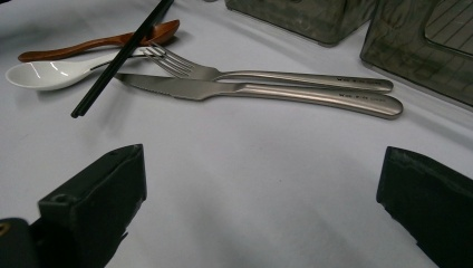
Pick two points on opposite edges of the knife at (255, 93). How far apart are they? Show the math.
Real size ≈ 21.7 cm
Endpoints: (119, 80), (402, 107)
Size in pixels = sqrt((402 - 119)^2 + (107 - 80)^2) = 284 px
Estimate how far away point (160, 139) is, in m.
0.169
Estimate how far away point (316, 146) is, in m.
0.147
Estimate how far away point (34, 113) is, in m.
0.208
